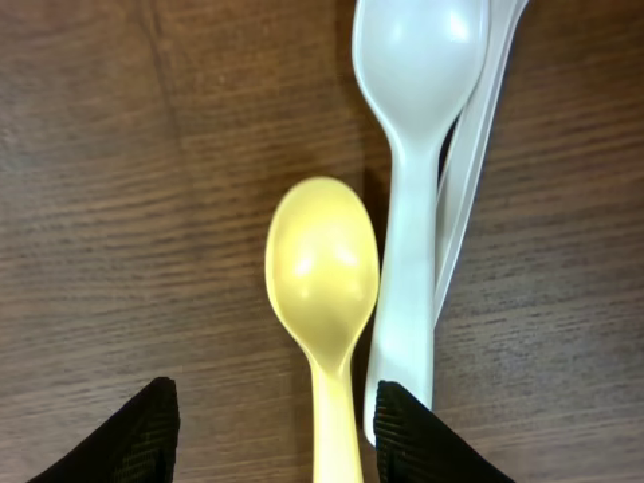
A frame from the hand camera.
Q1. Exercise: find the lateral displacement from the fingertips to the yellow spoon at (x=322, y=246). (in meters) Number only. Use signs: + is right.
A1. +0.012

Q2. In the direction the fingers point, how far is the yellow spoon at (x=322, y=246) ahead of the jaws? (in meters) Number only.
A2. 0.033

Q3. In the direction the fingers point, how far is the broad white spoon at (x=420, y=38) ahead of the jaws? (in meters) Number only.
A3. 0.045

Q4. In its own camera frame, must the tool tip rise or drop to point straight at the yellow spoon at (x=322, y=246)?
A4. up

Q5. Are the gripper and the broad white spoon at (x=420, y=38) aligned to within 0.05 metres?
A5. nope

